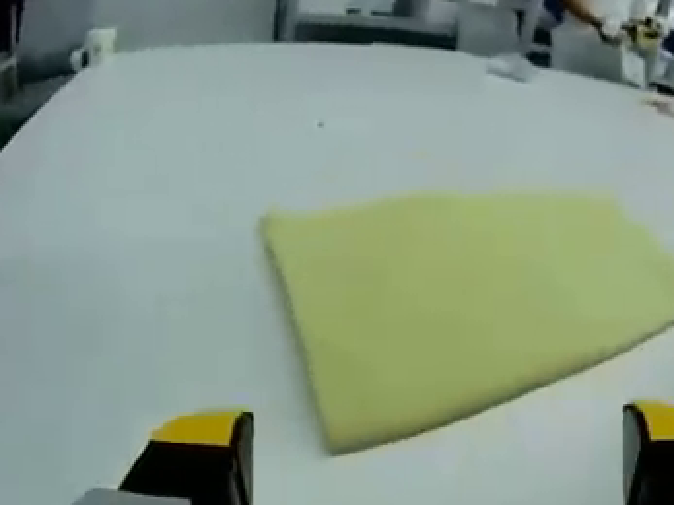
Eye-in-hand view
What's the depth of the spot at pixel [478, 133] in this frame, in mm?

564 mm

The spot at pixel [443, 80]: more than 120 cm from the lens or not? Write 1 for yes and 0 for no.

0

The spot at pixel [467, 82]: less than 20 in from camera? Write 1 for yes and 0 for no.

0

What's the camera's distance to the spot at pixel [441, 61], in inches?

38.5 in

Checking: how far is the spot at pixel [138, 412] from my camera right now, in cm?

20.4 cm

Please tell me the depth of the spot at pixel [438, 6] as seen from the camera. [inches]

82.4 in

